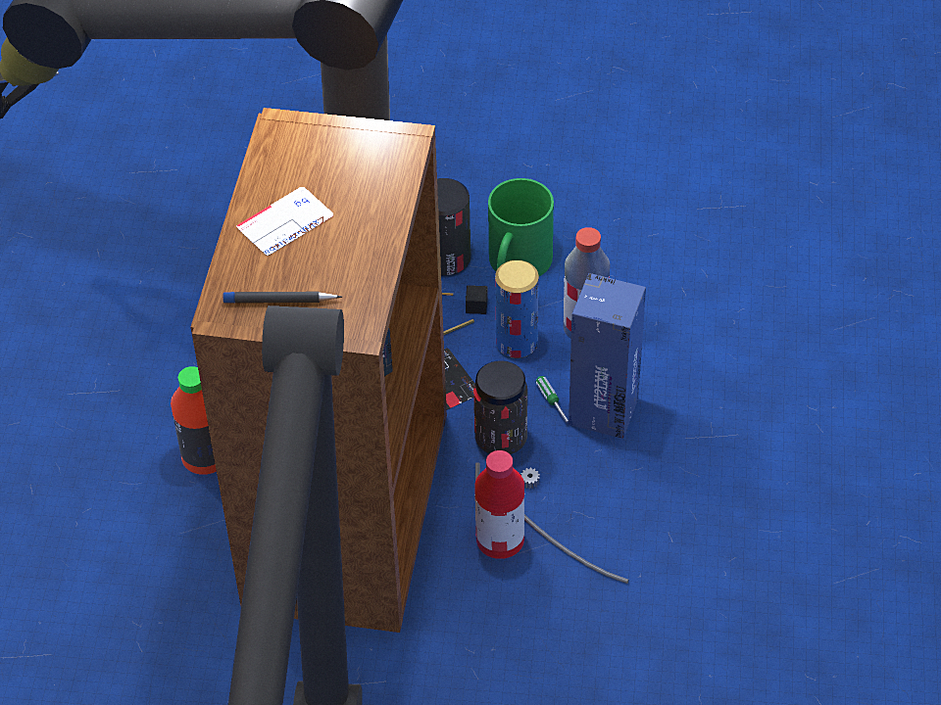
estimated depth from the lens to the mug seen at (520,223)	2.9 m
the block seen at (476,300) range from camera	2.8 m
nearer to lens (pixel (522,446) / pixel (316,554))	pixel (316,554)
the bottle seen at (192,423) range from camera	2.6 m
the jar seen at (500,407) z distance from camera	2.6 m
